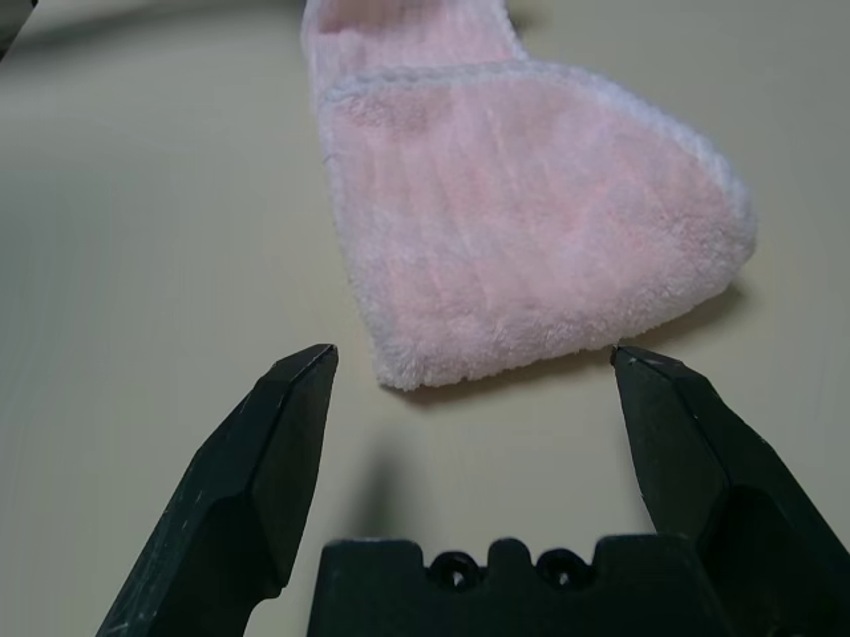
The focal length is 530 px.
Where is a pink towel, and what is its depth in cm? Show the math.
Pixel: (526, 212)
Edge pixels: (335, 204), (671, 119)
Size in pixels = √((671 − 335)² + (204 − 119)²) = 347 px
Real size ≈ 13.0 cm
Distance = focal length × real size / size in pixels = 530 × 13.0 / 347 = 19.9 cm
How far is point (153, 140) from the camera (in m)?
0.265
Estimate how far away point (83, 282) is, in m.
0.200
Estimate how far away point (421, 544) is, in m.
0.136
